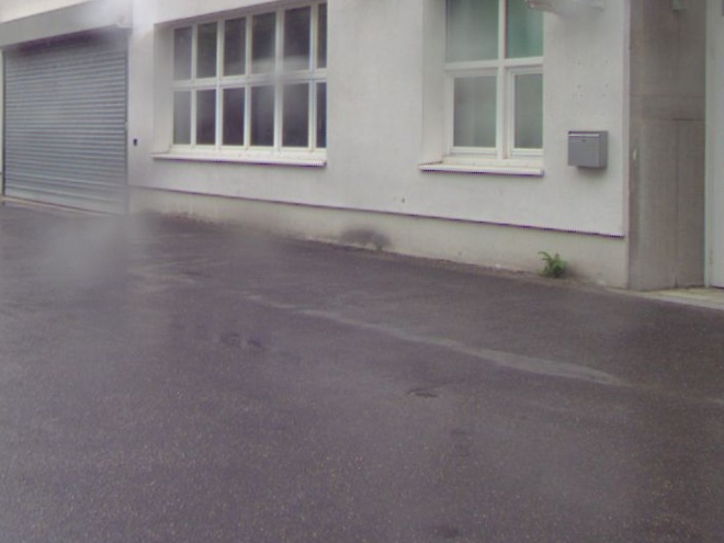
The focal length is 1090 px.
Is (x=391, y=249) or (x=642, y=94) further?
(x=391, y=249)

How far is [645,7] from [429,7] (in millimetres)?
2859

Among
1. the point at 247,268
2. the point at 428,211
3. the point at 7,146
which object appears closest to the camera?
the point at 247,268

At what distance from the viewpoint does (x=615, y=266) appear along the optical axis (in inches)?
428

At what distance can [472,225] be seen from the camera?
12254mm

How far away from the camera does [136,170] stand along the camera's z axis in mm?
18288

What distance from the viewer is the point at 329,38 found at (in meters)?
13.8

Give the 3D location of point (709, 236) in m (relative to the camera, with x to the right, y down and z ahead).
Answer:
(3.09, -0.36, 11.00)

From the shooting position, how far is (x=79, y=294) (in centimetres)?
954

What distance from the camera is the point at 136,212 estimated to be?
1831cm

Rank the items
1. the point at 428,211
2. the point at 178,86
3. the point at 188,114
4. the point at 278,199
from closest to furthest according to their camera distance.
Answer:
1. the point at 428,211
2. the point at 278,199
3. the point at 178,86
4. the point at 188,114

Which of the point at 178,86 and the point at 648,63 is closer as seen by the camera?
the point at 648,63

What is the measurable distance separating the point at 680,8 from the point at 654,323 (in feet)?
10.7

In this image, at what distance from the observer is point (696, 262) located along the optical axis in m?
10.9

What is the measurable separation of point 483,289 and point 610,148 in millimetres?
1736

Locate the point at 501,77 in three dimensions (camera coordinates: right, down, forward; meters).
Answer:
(1.46, -2.02, 12.16)

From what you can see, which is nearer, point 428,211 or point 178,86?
point 428,211

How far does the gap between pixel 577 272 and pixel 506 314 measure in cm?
215

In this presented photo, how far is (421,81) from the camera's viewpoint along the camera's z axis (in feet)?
41.5

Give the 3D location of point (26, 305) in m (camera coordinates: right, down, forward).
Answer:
(-2.79, 0.31, 8.91)

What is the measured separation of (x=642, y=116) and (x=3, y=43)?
15.7 metres

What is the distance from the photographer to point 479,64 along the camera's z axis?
487 inches

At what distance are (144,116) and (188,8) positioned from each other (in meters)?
2.20
